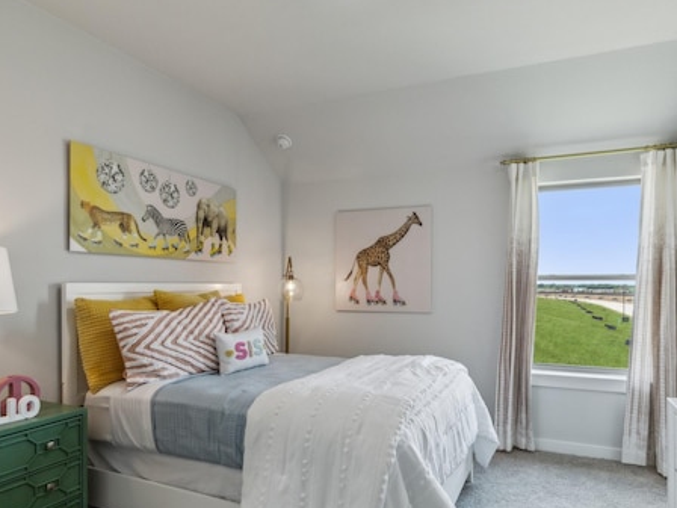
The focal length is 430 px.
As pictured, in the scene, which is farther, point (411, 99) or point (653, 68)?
point (411, 99)

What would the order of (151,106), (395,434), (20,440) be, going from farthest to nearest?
(151,106) > (20,440) > (395,434)

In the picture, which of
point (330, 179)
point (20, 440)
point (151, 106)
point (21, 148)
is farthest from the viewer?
point (330, 179)

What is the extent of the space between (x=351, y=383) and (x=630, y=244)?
258 centimetres

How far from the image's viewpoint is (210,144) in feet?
11.5

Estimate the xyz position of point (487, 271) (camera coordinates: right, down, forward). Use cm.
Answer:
(123, 14, 340)

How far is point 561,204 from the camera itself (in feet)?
11.0

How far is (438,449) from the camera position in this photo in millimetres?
1770

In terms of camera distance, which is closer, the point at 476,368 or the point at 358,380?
the point at 358,380

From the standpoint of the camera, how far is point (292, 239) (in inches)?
168

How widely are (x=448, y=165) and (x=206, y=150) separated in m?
1.94

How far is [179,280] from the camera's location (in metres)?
3.19

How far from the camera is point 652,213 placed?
9.30 ft

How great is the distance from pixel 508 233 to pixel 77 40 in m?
3.06

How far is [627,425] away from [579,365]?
1.83 ft

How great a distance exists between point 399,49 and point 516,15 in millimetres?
683

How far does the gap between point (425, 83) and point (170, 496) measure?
2.93 meters

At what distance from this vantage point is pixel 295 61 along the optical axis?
2878mm

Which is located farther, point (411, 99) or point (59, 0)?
point (411, 99)

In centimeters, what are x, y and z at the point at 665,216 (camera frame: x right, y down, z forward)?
(227, -26, 279)

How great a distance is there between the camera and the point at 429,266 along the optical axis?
361 centimetres

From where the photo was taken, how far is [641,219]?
9.49 ft

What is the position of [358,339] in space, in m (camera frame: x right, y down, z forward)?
(0.20, 0.79, 3.88)
